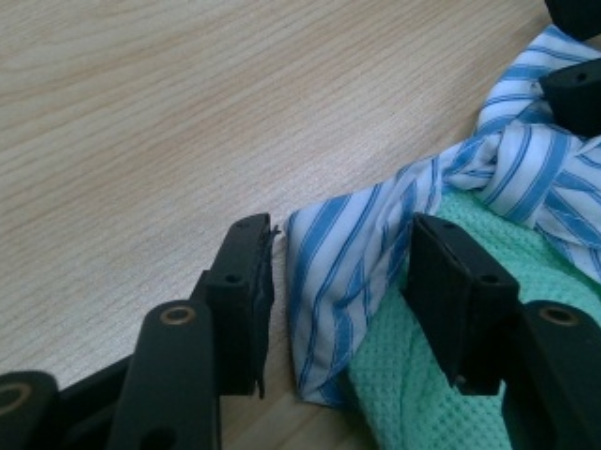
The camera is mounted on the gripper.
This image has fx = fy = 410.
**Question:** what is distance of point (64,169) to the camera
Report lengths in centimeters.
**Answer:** That's 11.2cm.

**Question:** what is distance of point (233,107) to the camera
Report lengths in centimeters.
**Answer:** That's 12.4cm.

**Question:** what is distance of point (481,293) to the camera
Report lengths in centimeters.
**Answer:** That's 6.6cm.

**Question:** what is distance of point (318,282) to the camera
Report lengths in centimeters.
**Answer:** That's 9.7cm.

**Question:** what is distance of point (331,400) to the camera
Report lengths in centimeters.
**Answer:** That's 10.2cm.

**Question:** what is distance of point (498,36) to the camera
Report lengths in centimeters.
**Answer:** That's 14.6cm.

